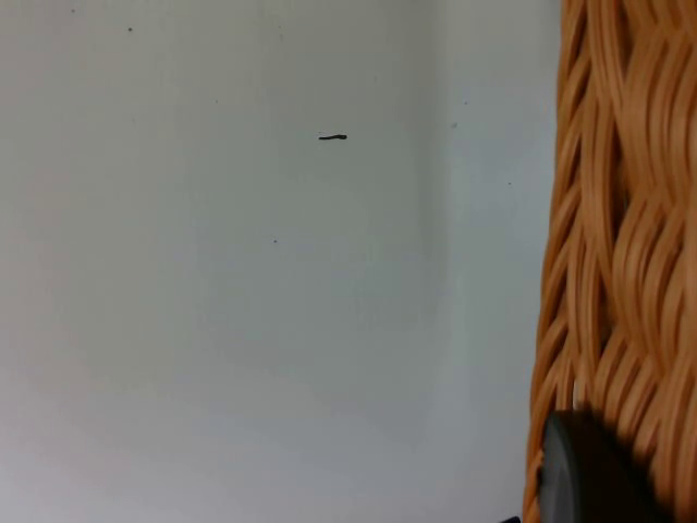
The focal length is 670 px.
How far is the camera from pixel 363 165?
0.331 meters

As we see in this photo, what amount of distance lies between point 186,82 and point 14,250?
10.0 cm

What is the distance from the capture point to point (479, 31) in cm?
34.5

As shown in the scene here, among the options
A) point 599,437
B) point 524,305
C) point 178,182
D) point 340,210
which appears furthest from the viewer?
point 524,305

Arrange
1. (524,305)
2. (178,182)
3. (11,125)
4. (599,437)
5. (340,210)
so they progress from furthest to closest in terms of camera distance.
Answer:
(524,305) → (340,210) → (178,182) → (11,125) → (599,437)

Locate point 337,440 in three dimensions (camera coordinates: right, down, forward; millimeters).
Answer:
(-8, 88, 351)

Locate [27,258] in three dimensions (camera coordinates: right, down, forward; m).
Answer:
(-0.134, -0.006, 0.278)

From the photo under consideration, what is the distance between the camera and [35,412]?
0.289 meters

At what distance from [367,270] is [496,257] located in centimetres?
7.9

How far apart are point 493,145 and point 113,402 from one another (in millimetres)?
230

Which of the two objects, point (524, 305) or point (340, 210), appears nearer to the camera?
point (340, 210)

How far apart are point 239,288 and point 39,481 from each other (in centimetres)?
12.0

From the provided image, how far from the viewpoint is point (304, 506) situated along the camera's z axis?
34.9 cm

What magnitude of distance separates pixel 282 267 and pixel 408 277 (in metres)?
0.070

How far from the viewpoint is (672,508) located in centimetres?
10.6

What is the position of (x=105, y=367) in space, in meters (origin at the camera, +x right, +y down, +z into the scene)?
(-0.110, 0.042, 0.297)

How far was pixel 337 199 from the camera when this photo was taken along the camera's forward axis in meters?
0.329

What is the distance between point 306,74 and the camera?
12.28 inches

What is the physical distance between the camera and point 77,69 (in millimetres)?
274

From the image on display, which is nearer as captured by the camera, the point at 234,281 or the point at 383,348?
the point at 234,281

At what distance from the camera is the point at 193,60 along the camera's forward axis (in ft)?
0.955

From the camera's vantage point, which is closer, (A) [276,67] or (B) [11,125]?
(B) [11,125]

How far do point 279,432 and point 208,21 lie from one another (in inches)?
7.70
